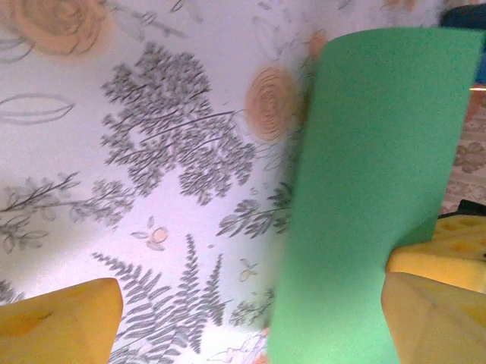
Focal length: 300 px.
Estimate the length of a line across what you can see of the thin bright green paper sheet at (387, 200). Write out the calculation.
Actual size ≈ 6.9 cm
Opposite edges: (297, 182), (438, 210)
Apparent size = √((438 - 297)² + (210 - 182)²) = 144 px
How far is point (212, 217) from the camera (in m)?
0.153
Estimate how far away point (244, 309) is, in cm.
19.3
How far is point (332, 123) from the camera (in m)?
0.144
